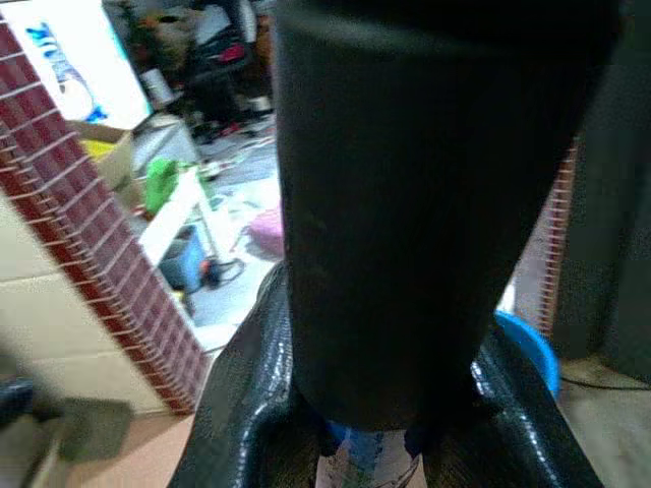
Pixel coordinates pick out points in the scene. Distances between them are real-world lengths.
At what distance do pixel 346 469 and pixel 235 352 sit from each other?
31mm

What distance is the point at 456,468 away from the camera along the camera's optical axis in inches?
2.44

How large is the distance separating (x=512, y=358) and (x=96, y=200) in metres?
0.935

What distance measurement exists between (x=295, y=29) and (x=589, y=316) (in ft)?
3.308

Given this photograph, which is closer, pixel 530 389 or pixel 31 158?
pixel 530 389

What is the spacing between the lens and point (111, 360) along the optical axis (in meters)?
0.974

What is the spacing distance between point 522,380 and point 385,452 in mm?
26

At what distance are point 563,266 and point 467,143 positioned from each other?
875 mm

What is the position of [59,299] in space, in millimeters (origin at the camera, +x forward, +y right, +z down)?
(861, -560, 126)

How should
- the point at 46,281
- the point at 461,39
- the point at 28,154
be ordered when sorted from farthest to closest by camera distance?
the point at 46,281 → the point at 28,154 → the point at 461,39

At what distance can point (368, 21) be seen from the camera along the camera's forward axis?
4.5cm

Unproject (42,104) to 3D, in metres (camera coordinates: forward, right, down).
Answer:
(0.747, -0.517, -0.247)

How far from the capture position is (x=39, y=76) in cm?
75.0

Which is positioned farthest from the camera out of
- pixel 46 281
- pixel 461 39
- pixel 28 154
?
pixel 46 281

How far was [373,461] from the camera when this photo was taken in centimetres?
7.1

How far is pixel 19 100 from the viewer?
700 mm

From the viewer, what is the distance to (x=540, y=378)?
6.4cm

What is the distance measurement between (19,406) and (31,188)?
2.082 ft

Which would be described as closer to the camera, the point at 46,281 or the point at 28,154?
the point at 28,154

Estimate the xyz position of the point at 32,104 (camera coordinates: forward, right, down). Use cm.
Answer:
(72.3, -51.8, -23.9)

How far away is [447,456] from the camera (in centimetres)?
6.4

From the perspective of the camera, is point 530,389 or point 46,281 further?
point 46,281

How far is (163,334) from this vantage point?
999mm
